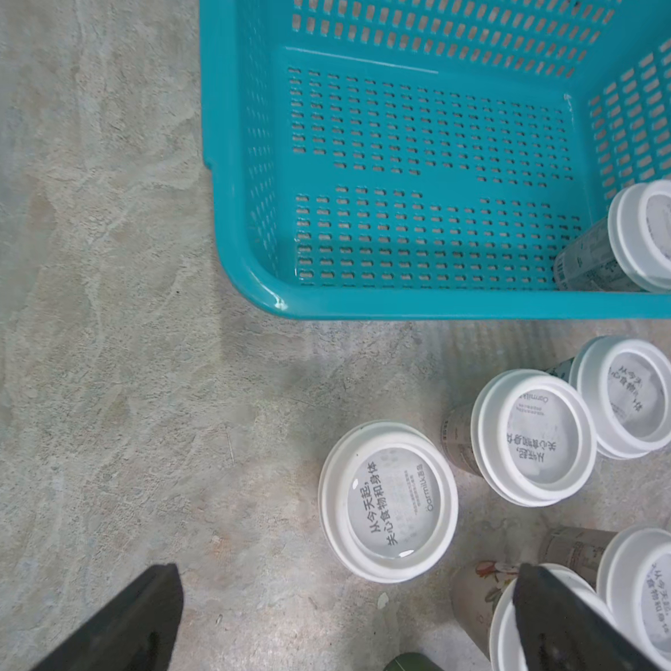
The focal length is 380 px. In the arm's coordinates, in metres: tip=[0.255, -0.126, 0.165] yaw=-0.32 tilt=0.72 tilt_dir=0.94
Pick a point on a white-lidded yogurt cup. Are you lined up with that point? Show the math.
White-lidded yogurt cup: at (385, 478)
Where the gripper would land if lowered straight down: (288, 497)
Error right in the picture ≈ 0.039 m
Error up in the picture ≈ 0.015 m
Picture right, in the arm's axes = (cos(yaw), sin(yaw)) = (cos(-0.32), sin(-0.32)) = (0.949, -0.315)
Picture up, in the arm's axes = (-sin(yaw), cos(yaw)) = (0.315, 0.949)
Move = error right × picture right + error up × picture up = 0.039 × (0.949, -0.315) + 0.015 × (0.315, 0.949) = (0.042, 0.002) m
Target = tip + move = (0.255, -0.126) + (0.042, 0.002) = (0.297, -0.124) m
Distance to move = √(0.042² + 0.002²) = 0.042 m
Lined up (within 0.02 m)? 0.042 ≥ 0.02, so no
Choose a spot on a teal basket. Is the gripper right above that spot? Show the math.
Teal basket: at (424, 137)
Where the gripper would land if lowered straight down: (288, 497)
Error right in the picture ≈ 0.099 m
Error up in the picture ≈ 0.253 m
Picture right, in the arm's axes = (cos(yaw), sin(yaw)) = (cos(-0.32), sin(-0.32)) = (0.949, -0.315)
Picture up, in the arm's axes = (-sin(yaw), cos(yaw)) = (0.315, 0.949)
Move = error right × picture right + error up × picture up = 0.099 × (0.949, -0.315) + 0.253 × (0.315, 0.949) = (0.174, 0.209) m
Target = tip + move = (0.255, -0.126) + (0.174, 0.209) = (0.429, 0.083) m
Distance to move = √(0.174² + 0.209²) = 0.272 m
Lined up (within 0.02 m)? 0.272 ≥ 0.02, so no
